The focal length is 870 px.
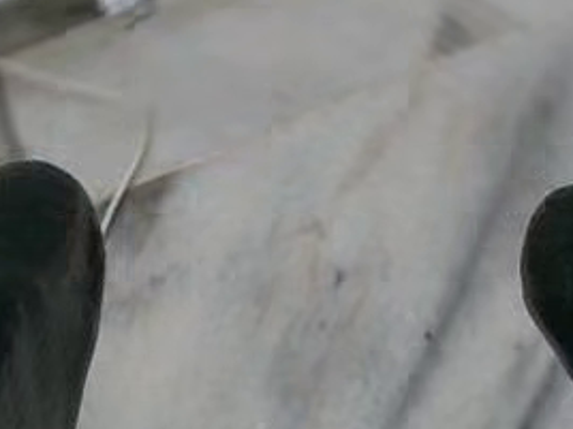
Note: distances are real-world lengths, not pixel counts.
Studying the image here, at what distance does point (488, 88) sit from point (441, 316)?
0.658 feet

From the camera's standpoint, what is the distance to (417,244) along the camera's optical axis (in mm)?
711

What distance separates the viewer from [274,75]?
79.2 cm

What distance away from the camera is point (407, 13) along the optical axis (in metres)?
0.778

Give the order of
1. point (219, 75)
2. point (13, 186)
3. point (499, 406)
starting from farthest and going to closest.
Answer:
point (219, 75) → point (499, 406) → point (13, 186)

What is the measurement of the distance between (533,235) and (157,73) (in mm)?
746

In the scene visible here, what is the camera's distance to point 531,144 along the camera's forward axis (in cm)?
71.1

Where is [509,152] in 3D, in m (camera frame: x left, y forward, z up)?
(-0.185, 0.713, 0.051)

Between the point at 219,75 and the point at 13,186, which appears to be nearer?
the point at 13,186

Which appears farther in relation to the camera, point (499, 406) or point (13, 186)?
point (499, 406)

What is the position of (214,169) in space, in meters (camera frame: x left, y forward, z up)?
(0.064, 0.778, 0.040)

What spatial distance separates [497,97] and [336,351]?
253 mm

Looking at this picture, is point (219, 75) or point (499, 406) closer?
point (499, 406)

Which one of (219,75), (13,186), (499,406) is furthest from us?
(219,75)

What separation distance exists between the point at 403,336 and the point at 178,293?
197 millimetres

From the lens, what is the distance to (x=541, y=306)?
0.101 meters

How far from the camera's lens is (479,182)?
0.713 m

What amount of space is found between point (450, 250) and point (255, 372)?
18.7 cm

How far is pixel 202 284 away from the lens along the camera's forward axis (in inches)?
29.46

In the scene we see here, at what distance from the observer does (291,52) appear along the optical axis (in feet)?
2.608

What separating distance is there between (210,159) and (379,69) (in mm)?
171

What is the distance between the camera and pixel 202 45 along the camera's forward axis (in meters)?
0.820

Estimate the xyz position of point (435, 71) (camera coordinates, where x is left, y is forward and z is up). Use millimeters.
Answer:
(-131, 754, 125)
